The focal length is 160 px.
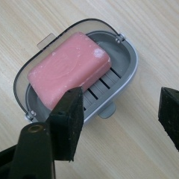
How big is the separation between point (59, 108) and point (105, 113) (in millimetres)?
102

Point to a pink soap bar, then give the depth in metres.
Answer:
(69, 69), 0.165 metres

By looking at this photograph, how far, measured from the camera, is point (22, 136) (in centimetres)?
6.6

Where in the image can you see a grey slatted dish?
[125,67]

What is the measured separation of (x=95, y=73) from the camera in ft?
0.548

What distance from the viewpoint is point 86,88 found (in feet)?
0.576

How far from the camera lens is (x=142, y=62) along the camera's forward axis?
216mm

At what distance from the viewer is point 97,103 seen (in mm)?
170

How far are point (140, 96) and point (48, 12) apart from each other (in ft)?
0.566

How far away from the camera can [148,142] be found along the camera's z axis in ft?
0.678

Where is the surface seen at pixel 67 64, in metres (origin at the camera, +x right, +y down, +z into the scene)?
(-0.022, -0.025, 0.167)

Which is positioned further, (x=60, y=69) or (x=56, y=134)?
(x=60, y=69)

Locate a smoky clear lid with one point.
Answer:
[22, 80]

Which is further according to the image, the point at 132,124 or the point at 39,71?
the point at 132,124

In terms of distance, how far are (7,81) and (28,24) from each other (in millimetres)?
83

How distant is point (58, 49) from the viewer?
175mm

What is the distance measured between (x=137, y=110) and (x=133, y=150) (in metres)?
0.053

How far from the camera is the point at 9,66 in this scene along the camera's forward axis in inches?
9.13

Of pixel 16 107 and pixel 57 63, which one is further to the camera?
pixel 16 107

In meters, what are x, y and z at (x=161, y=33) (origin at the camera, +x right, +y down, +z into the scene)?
(0.101, -0.080, 0.218)
